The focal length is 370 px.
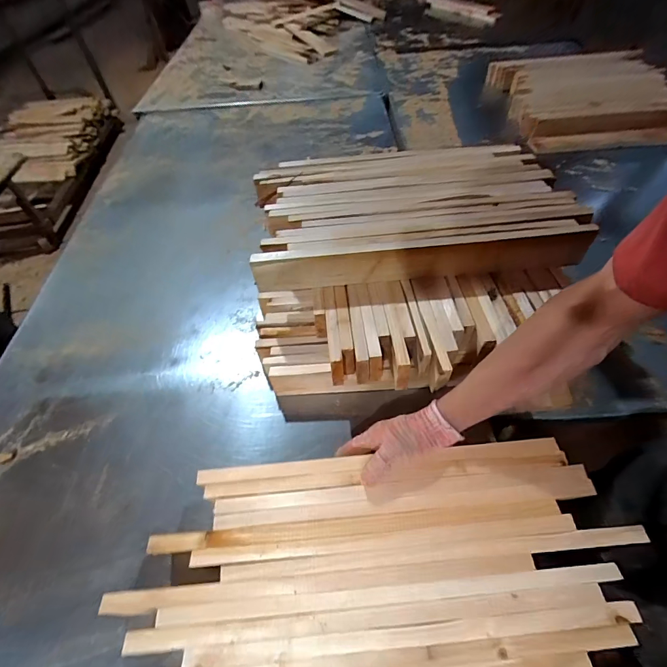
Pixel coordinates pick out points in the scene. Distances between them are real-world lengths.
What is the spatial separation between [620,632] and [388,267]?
0.513 metres

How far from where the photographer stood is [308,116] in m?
1.311

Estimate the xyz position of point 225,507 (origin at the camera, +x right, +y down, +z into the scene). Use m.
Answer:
(-0.140, 0.225, 0.477)

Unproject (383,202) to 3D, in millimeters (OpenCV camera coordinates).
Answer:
(88, -230, 646)

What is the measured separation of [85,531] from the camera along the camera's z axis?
21.07 inches

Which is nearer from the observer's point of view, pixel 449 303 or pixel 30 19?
pixel 449 303

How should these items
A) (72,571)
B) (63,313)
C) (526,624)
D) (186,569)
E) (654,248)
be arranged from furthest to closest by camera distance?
(63,313) → (72,571) → (186,569) → (526,624) → (654,248)

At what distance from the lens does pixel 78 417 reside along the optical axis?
25.29 inches

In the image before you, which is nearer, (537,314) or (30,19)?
(537,314)

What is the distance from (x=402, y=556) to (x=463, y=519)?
88 millimetres

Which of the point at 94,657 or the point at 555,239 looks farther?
the point at 555,239

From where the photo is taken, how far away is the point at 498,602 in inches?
15.97

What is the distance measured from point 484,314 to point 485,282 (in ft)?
0.235

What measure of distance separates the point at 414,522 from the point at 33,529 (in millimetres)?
551

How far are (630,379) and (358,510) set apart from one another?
551mm

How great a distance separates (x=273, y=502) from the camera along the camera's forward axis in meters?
0.475

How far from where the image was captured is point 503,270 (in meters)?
0.616

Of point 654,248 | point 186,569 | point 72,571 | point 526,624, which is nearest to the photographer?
point 654,248

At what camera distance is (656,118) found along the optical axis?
130.9 centimetres

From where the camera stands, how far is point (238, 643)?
15.73 inches

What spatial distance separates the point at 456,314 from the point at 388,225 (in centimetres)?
18.0

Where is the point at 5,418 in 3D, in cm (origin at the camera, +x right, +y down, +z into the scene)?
(-58.6, 15.1, 65.8)

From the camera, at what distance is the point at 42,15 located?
2.828ft
